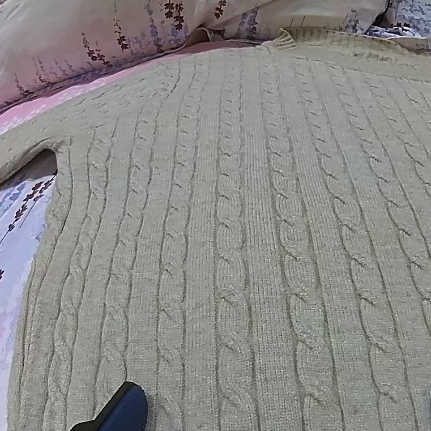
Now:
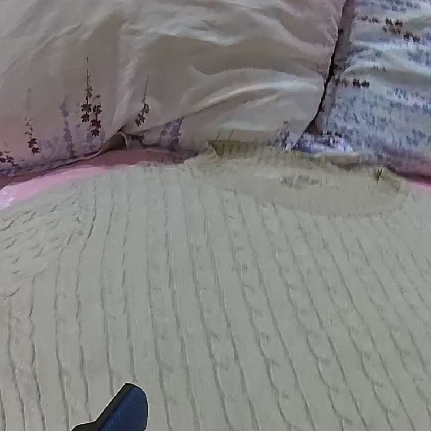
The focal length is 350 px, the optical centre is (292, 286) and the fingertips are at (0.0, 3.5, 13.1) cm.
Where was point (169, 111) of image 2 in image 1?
[244, 3]
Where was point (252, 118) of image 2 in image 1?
[321, 6]
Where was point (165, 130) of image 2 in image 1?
[242, 21]
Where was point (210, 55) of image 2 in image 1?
out of view
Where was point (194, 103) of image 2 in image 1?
out of view
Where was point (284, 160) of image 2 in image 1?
[355, 42]
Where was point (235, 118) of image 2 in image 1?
[305, 6]
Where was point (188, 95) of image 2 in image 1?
out of view
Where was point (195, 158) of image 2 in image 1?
[271, 41]
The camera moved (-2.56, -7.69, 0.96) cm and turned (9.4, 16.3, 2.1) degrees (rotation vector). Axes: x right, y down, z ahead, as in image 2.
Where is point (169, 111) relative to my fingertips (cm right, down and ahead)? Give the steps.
Same point in image 1: (244, 3)
Lens distortion: too large to triangulate
Depth: about 26.1 cm
Right of the camera: about -10.7 cm
Down from the camera: about -15.0 cm
Offset = (right, down, depth) - fingertips = (-10.7, -15.0, 26.1) - (0.0, 3.5, 13.1) = (-10.7, -18.5, 13.0) cm
Would closing now pinch that exact spot? no
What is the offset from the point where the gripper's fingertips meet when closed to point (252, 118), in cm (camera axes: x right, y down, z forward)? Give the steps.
Same point in image 1: (321, 6)
Lens distortion: too large to triangulate
Depth: about 29.2 cm
Right of the camera: about -3.7 cm
Down from the camera: about -15.3 cm
Offset = (right, down, depth) - fingertips = (-3.7, -15.3, 29.2) - (0.0, 3.5, 13.1) = (-3.7, -18.8, 16.1) cm
Would closing now pinch that exact spot? no
